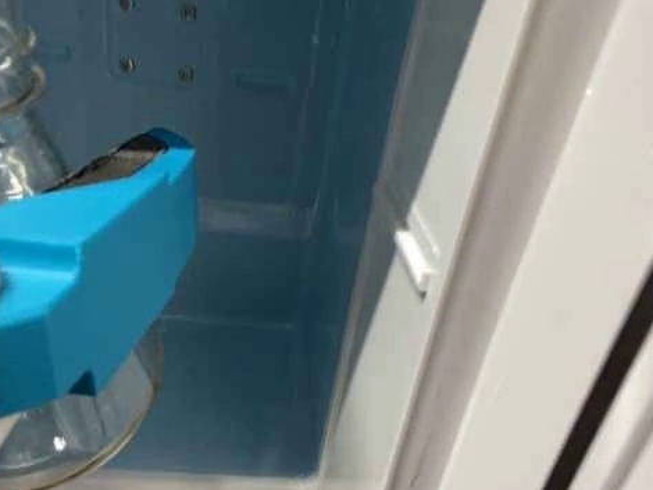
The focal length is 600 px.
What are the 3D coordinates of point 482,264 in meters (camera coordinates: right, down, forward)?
(0.038, 0.005, 0.150)

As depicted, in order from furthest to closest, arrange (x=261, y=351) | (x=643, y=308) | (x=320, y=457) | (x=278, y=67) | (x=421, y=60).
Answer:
(x=261, y=351) → (x=278, y=67) → (x=320, y=457) → (x=421, y=60) → (x=643, y=308)

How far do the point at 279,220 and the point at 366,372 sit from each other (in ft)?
0.538

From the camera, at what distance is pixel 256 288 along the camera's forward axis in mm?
384

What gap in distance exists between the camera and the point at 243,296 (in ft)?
1.266

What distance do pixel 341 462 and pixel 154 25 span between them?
0.758 ft

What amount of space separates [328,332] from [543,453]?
0.532 ft

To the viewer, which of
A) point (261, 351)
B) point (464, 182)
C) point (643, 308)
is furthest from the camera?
point (261, 351)

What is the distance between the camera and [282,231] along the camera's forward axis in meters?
0.369

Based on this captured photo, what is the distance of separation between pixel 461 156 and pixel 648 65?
46 millimetres

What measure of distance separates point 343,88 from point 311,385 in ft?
0.525

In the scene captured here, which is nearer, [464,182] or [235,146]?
[464,182]

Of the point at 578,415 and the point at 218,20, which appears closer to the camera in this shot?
the point at 578,415

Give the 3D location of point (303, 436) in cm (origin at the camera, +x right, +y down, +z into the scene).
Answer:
(-1.2, 10.0, 31.3)

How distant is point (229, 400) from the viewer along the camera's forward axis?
0.331m

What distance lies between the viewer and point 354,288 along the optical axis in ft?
0.806

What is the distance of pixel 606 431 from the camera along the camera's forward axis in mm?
126

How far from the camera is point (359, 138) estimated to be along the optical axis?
0.881 feet

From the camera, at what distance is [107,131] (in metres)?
0.332

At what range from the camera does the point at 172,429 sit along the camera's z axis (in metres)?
0.307

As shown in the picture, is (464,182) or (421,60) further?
(421,60)

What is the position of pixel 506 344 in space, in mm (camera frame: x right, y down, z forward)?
(44, 25, 149)

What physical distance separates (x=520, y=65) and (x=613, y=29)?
1.8 centimetres
